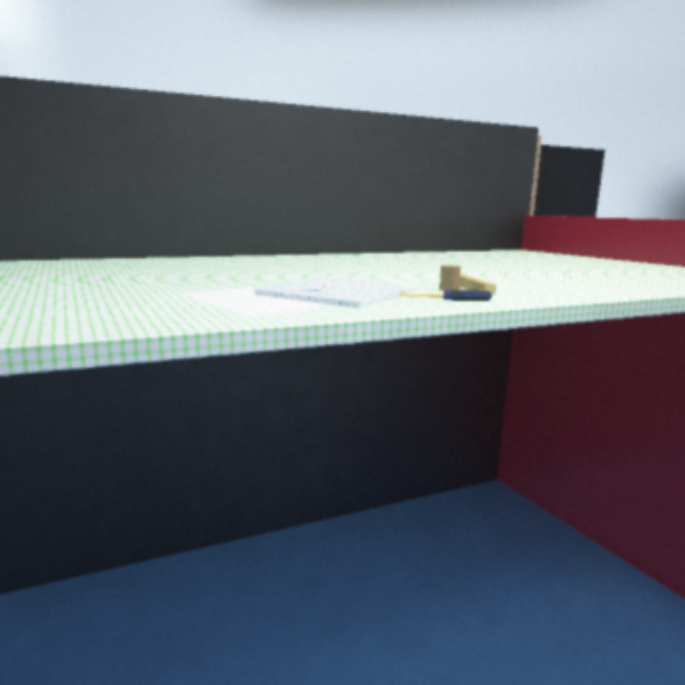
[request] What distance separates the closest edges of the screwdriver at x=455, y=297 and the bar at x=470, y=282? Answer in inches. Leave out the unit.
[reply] 2.1
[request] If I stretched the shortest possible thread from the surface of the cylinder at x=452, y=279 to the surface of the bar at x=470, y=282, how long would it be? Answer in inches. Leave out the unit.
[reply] 0.9
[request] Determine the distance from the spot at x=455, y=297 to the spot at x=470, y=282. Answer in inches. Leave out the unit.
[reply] 5.5
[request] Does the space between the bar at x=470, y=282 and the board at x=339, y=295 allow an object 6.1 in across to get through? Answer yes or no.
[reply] no
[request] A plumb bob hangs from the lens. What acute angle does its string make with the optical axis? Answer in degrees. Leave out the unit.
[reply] 76
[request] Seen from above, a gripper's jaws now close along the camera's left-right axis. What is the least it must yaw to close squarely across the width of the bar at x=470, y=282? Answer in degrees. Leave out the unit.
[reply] 10
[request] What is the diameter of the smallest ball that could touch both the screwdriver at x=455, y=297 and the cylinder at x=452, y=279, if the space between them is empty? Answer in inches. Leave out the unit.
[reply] 3.2
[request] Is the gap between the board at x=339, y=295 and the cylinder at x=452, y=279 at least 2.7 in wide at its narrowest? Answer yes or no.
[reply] no
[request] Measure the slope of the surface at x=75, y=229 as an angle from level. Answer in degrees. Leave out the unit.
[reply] 90
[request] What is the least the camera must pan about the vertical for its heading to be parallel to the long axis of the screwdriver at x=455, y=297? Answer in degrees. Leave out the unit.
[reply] 88
